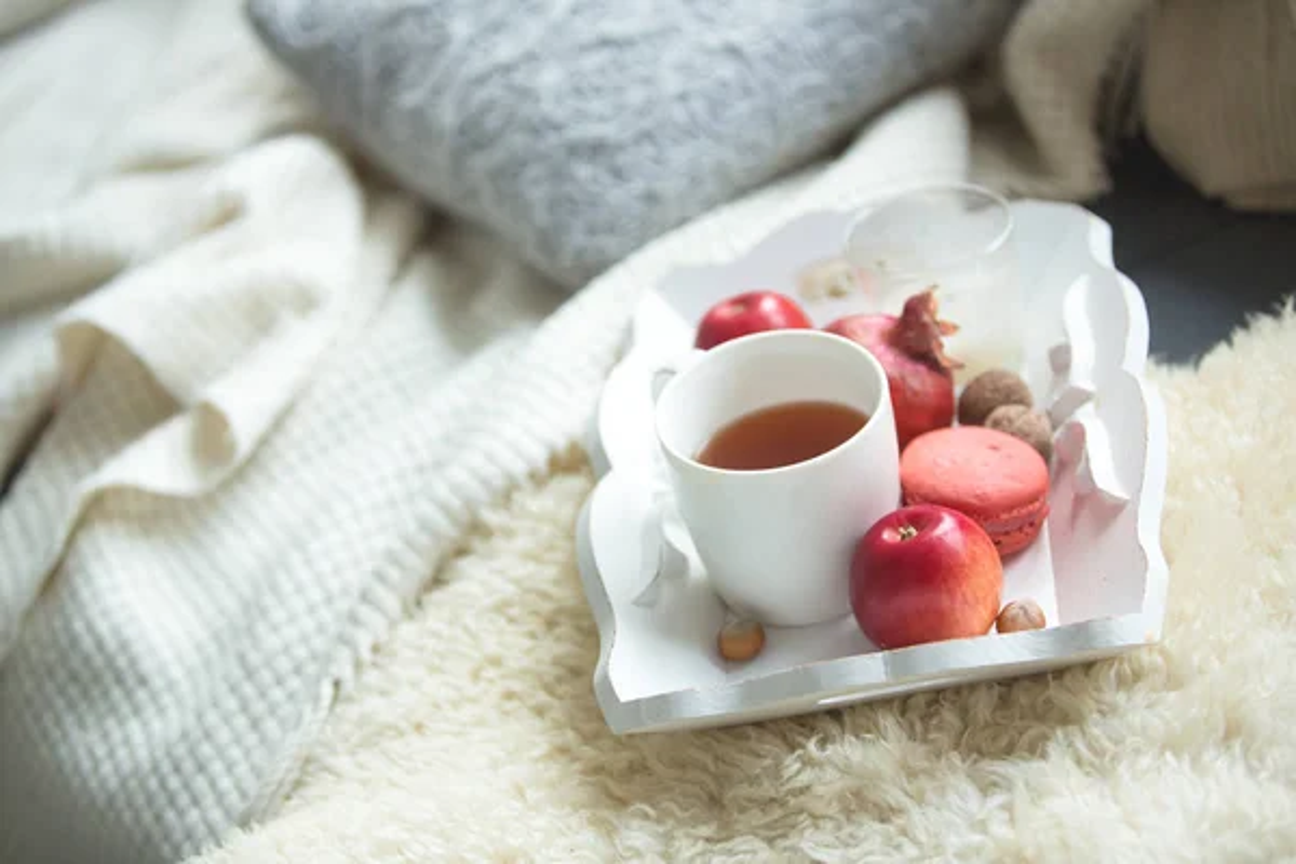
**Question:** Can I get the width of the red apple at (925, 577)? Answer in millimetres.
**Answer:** Approx. 53 mm

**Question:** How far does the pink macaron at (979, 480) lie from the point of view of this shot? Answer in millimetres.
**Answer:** Approx. 712 mm

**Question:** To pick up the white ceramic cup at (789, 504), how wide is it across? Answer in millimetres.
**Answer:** Approx. 83 mm

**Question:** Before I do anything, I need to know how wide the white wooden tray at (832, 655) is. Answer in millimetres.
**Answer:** Approx. 228 mm

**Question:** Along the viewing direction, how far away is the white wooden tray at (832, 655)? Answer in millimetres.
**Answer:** Approx. 707 mm

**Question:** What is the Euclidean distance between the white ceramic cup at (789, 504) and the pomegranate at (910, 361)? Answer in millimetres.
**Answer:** Approx. 109 mm

